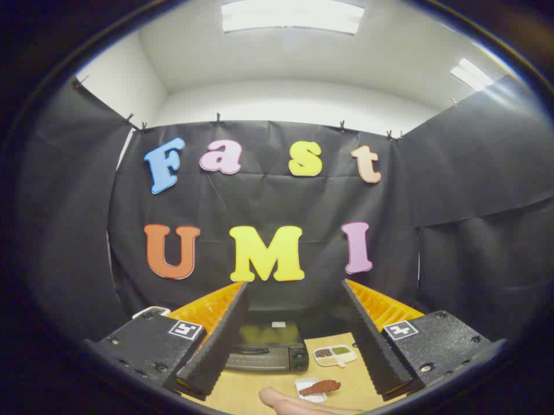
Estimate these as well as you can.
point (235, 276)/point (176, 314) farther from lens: Point (235, 276).
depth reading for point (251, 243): 853 millimetres.
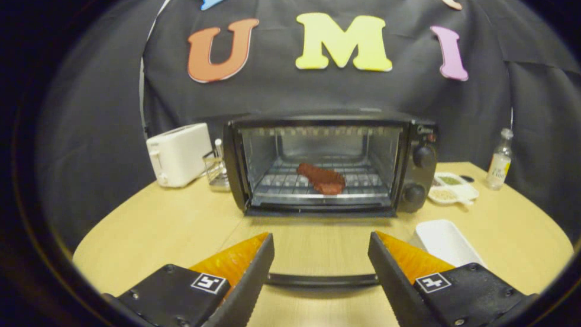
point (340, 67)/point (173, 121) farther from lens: Point (173, 121).
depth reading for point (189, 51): 587 millimetres.
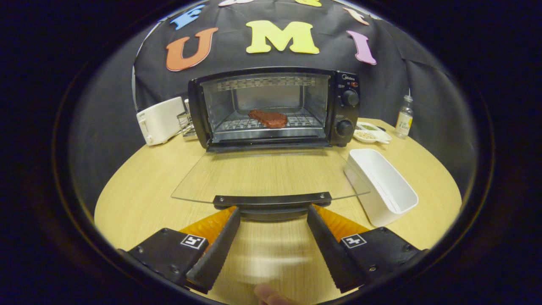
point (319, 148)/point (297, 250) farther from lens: Point (319, 148).
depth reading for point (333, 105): 237 millimetres.
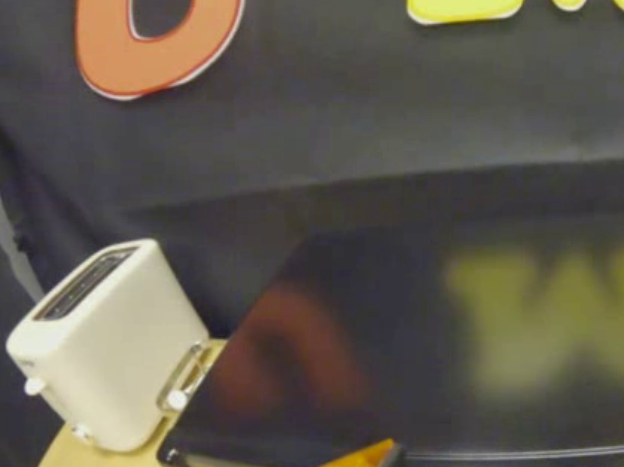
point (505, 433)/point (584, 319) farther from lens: Point (584, 319).
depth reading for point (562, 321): 186 millimetres.
